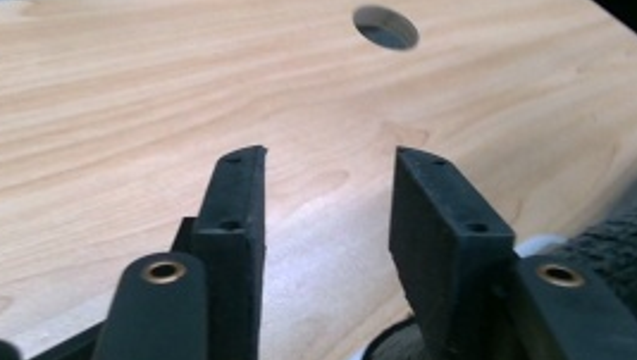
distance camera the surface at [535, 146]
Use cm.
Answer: It's 33.4 cm away.
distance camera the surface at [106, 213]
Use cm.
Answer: It's 21.7 cm away.
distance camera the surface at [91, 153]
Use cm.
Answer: It's 23.2 cm away.
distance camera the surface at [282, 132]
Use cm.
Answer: It's 27.6 cm away.
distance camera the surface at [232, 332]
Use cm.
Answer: It's 7.8 cm away.
